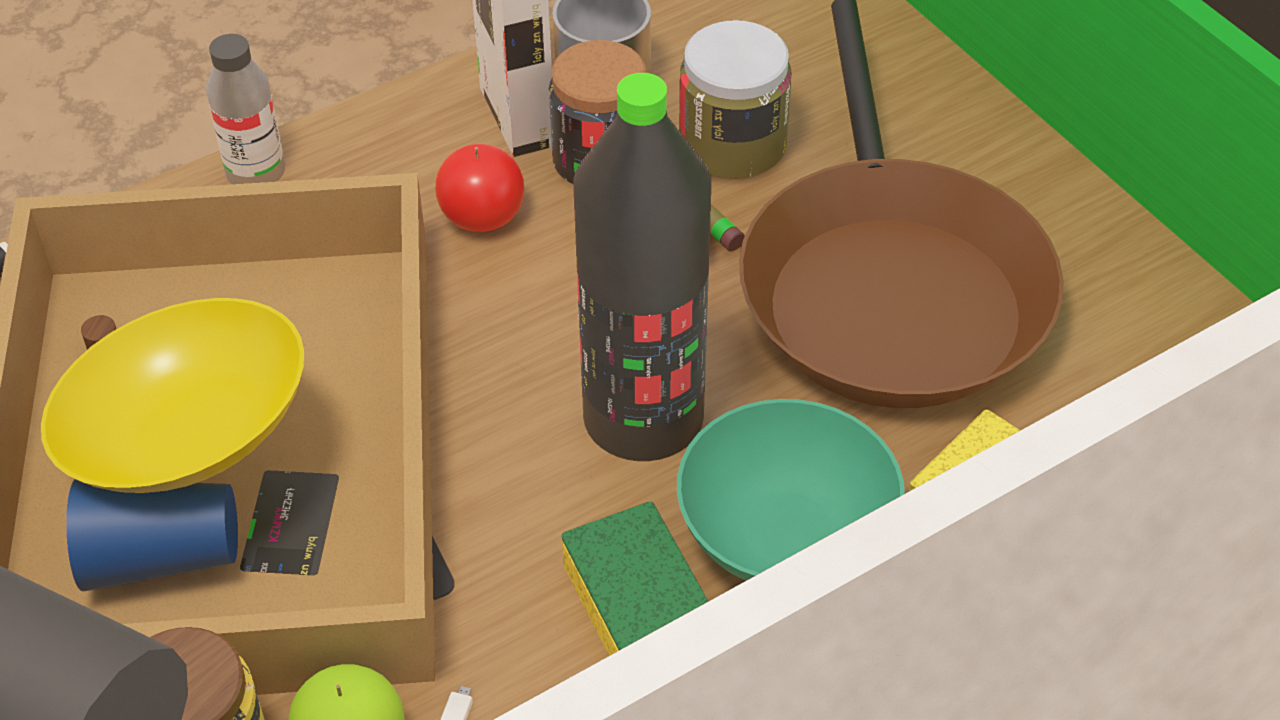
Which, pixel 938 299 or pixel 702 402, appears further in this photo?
pixel 938 299

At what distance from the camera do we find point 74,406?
4.321ft

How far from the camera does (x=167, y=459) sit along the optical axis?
4.239 ft

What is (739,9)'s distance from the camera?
1.699 meters

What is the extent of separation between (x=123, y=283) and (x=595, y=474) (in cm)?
41.0

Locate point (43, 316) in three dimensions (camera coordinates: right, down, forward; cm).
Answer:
(-44.9, -3.3, 145.1)

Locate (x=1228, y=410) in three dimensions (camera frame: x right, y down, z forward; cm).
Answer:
(24.1, 2.1, 78.8)

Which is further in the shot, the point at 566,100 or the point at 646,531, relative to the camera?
the point at 566,100

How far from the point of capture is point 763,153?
153.9 cm

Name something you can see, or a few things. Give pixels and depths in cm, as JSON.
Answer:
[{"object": "bottle", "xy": [243, 114], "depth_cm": 149.2}, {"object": "card", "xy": [290, 523], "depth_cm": 133.3}]

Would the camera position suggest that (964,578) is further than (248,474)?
No

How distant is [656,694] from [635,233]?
563 mm

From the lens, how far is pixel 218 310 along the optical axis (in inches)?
53.22

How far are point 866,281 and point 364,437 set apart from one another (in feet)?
1.316

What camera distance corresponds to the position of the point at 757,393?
1.412 metres

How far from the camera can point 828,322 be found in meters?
1.452

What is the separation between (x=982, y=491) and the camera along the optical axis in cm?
72.0

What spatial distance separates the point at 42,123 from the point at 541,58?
1.387 meters
